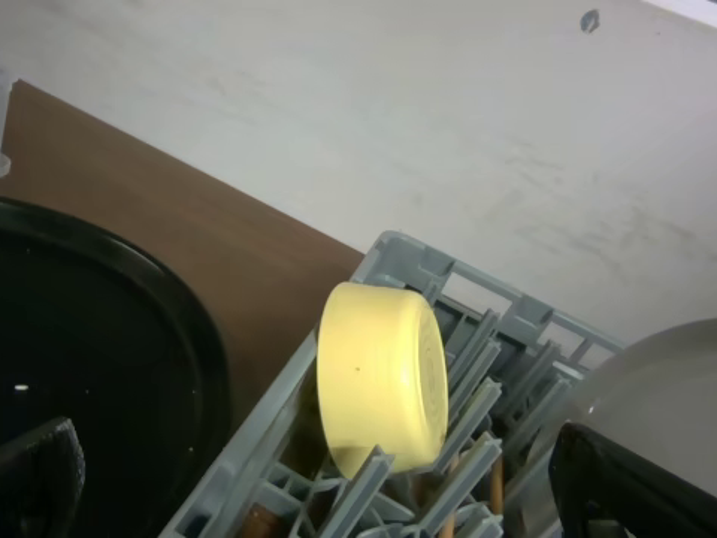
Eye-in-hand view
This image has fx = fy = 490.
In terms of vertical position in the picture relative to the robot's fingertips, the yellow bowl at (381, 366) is further up.
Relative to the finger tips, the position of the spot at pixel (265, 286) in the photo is higher.
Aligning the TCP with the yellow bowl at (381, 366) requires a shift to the right.
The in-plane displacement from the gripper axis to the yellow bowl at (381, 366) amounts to 3.5 centimetres right and 7.5 centimetres down.
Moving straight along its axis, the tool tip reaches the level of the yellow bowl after 12.9 centimetres.
